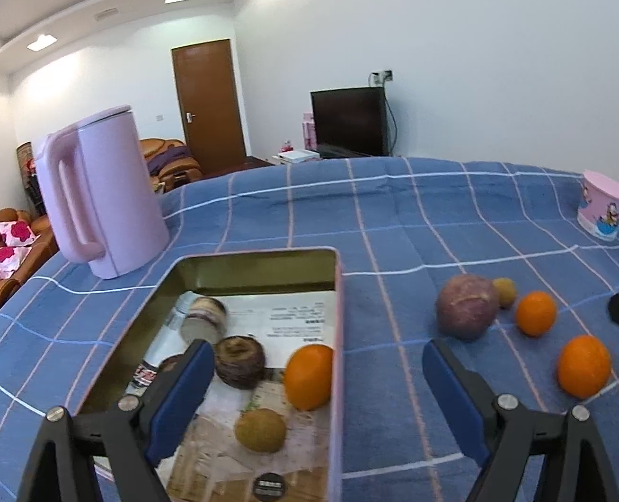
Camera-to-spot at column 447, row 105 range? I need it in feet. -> 3.9 ft
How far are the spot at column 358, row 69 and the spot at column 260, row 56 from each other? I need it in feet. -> 6.1 ft
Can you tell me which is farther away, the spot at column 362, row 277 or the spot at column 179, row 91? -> the spot at column 179, row 91
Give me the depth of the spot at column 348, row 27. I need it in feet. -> 5.0 ft
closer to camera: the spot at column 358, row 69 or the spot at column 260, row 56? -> the spot at column 358, row 69
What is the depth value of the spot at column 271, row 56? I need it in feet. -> 8.5 ft
